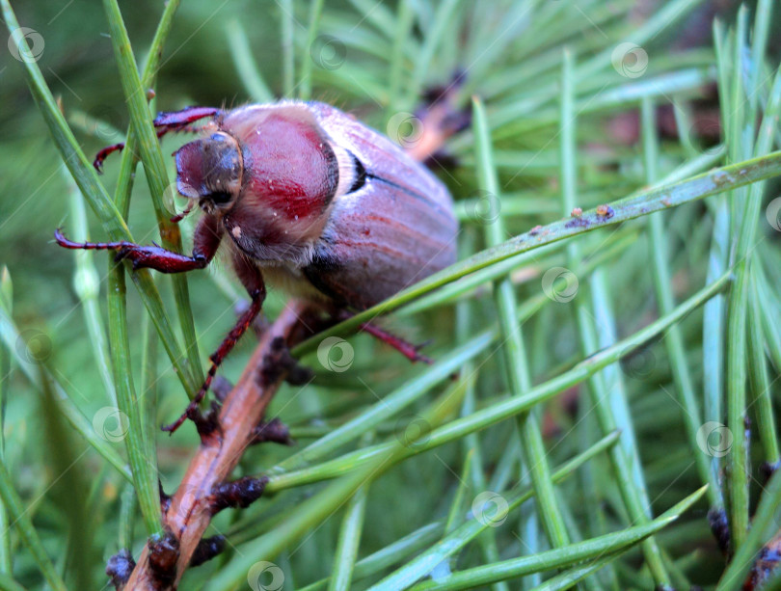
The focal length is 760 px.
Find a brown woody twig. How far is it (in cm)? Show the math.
Pixel: (219, 463)
Endpoints: (149, 590), (300, 301)
Size in pixels = sqrt((300 - 149)^2 + (590 - 301)^2) = 326 px
Real size: about 2.2 cm
Distance = focal length * real size / size in pixels = 760 * 2.2 / 326 = 5.1 cm
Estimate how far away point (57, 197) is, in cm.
7.5
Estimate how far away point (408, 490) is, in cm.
7.1
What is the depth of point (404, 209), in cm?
7.2
